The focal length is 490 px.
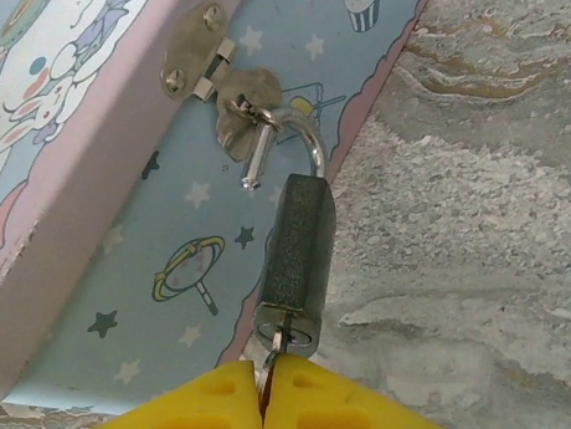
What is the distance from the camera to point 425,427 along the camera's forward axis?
68mm

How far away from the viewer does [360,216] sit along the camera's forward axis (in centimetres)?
14.4

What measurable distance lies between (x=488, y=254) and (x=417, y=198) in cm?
2.5

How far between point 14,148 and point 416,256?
0.332ft

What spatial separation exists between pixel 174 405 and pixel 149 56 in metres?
0.064

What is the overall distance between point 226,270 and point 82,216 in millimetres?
44

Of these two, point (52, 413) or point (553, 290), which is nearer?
point (553, 290)

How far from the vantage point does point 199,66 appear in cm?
10.0

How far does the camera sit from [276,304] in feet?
0.269

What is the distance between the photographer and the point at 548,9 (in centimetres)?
14.0

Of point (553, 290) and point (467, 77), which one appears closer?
point (553, 290)

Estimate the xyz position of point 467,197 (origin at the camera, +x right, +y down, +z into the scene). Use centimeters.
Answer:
(4.8, -0.5, 13.0)

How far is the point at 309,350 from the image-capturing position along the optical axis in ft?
0.316

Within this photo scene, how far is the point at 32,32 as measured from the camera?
0.125 m

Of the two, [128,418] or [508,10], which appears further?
[508,10]

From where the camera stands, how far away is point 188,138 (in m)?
0.105

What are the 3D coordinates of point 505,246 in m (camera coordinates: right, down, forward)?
(0.053, 0.008, 0.121)

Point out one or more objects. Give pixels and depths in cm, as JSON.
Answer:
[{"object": "metal clasp", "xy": [200, 60], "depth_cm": 10.0}, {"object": "shackle", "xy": [313, 151], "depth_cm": 11.5}, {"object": "desk", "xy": [529, 153], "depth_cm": 12.7}, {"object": "single padlock", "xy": [296, 259], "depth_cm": 8.5}]
